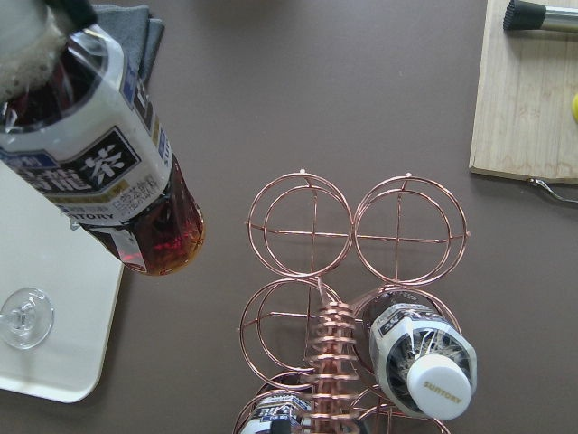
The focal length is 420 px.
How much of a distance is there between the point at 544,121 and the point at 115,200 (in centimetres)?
45.0

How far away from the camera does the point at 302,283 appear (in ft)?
1.526

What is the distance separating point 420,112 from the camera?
0.490 meters

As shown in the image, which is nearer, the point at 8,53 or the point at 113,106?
the point at 8,53

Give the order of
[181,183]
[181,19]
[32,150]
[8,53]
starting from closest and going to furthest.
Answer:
[8,53] < [32,150] < [181,183] < [181,19]

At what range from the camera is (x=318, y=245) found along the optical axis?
0.472m

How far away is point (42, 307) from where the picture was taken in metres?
0.493

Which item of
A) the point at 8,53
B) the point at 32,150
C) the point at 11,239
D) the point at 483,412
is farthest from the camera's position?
the point at 11,239

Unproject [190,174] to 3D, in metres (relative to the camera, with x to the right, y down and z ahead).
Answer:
(-0.120, -0.055, 0.509)

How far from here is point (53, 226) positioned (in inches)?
20.30

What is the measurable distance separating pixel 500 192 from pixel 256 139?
0.283 meters

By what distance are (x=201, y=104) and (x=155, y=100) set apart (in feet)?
0.205

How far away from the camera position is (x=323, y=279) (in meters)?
0.463

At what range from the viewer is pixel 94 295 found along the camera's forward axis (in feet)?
1.608

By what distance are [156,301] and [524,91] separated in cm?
47.8

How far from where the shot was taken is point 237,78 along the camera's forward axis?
0.530 meters

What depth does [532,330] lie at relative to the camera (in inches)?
16.76

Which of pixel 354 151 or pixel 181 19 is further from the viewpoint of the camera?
pixel 181 19

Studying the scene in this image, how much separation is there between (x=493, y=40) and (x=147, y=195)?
446 millimetres

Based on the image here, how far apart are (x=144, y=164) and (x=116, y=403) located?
1.149ft

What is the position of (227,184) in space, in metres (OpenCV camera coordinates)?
(-0.074, -0.041, 0.501)

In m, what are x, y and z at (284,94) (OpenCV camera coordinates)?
(-0.007, -0.154, 0.517)

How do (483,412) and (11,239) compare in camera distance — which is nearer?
(483,412)
